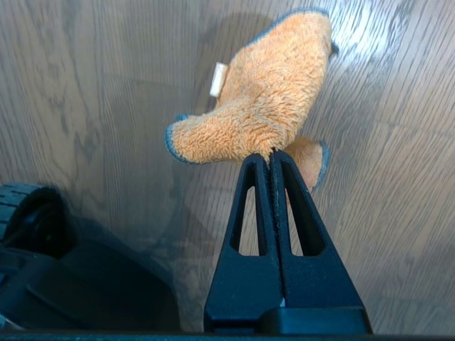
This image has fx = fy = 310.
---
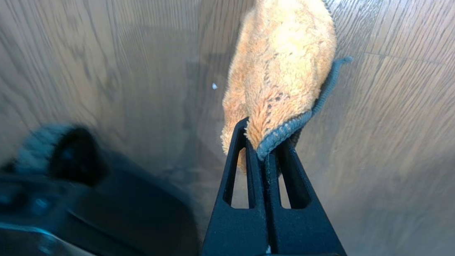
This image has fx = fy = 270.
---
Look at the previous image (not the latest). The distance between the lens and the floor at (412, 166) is 483 millimeters.
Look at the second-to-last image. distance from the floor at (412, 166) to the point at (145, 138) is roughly 435 millimeters
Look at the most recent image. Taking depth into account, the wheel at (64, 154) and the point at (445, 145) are 726 millimeters apart.
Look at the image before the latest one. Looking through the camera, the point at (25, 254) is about 389 millimeters away.
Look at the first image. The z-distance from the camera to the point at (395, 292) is 601 millimeters.
